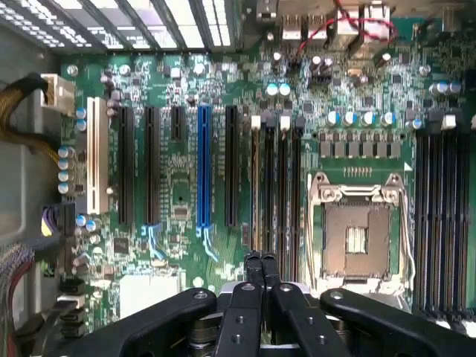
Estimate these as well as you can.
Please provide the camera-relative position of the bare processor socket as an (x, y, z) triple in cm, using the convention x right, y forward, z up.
(9.1, 22.1, -3.8)

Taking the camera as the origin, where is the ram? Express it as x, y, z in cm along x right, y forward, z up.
(1.3, 22.3, -0.4)

